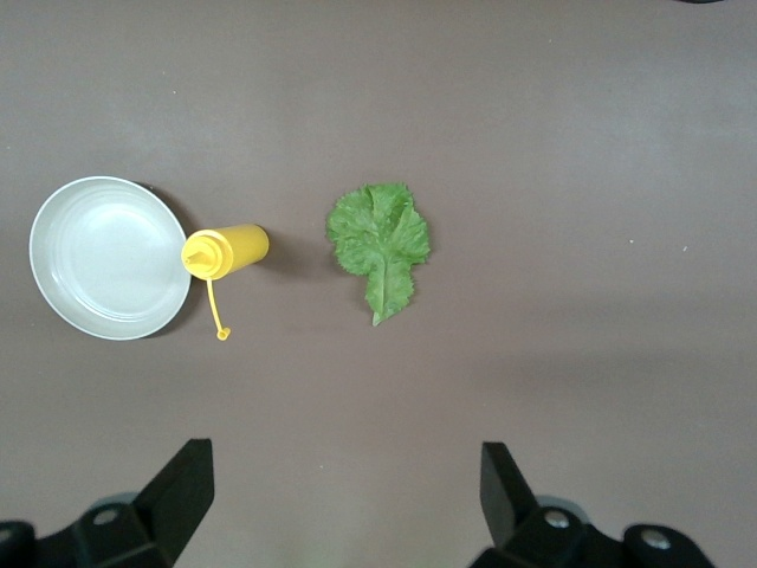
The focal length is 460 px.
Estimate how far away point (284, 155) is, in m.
0.541
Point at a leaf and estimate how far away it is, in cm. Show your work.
Location: (376, 231)
Opposite edges: (355, 190), (410, 297)
Size in pixels = √((410 − 355)² + (297 − 190)²) = 120 px
True size ≈ 14.2 cm
Depth = focal length × true size ÷ size in pixels = 460 × 14.2 ÷ 120 = 54.4 cm
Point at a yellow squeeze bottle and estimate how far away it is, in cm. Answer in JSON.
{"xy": [214, 253], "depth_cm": 41.5}
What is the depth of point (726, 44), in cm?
50.2
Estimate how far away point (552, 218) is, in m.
0.543
